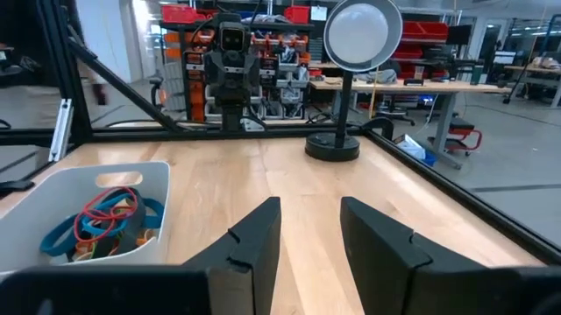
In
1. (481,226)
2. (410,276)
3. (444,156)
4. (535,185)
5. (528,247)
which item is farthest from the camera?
(444,156)

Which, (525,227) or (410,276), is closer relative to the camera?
(410,276)

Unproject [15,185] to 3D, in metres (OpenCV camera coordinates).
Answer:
(-0.441, 0.045, 0.469)

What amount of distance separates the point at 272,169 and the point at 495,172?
2700mm

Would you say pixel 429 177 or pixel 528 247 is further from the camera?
pixel 429 177

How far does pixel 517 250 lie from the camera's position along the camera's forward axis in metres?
0.35

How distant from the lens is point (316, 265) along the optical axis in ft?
1.07

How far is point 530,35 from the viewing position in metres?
4.30

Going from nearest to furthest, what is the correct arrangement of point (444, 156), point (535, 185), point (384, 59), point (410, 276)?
1. point (410, 276)
2. point (384, 59)
3. point (535, 185)
4. point (444, 156)

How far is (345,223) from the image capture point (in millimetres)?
98

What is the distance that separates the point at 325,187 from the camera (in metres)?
0.50

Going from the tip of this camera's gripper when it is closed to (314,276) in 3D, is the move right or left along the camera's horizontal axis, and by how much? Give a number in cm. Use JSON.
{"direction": "right", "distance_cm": 2.5}

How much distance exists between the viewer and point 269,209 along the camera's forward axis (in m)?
0.09

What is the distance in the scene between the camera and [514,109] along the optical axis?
485.3 centimetres

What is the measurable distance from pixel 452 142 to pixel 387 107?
34.90 inches

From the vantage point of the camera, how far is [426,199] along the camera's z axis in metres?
0.47

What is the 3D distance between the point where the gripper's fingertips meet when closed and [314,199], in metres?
0.36

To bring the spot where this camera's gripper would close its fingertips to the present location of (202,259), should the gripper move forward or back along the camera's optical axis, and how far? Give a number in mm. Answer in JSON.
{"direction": "back", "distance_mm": 48}

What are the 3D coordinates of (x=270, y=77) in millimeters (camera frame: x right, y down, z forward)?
(-88, -631, 2211)

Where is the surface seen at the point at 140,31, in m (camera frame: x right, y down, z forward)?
(-2.455, -2.209, 4.929)

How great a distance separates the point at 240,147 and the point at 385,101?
3158 mm

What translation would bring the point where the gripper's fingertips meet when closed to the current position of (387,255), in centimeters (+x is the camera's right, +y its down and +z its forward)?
(1.5, 0.5, -4.0)

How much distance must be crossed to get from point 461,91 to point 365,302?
8.988 ft

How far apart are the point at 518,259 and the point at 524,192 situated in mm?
2374

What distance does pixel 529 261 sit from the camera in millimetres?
339

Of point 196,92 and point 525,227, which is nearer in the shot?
point 525,227

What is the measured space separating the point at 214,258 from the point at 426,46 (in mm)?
4457
